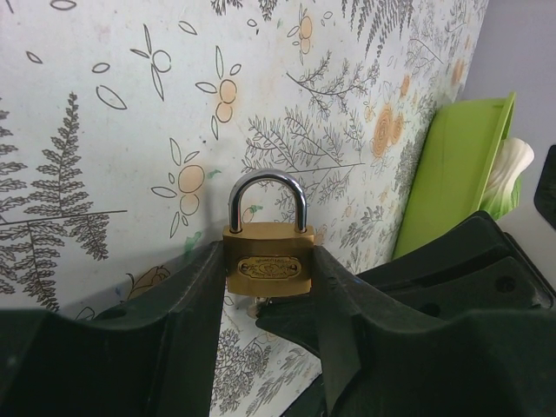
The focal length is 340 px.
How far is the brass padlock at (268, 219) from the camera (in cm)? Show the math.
Physical span: about 5.2 cm
Edge pixels: (268, 168), (268, 296)
Span in pixels = 296 - 168 = 128 px
Distance = focal length * physical span / span in pixels = 340 * 5.2 / 128 = 13.8 cm
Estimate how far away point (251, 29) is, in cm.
13.2
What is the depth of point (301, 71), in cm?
16.8
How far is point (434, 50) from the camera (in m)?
0.358
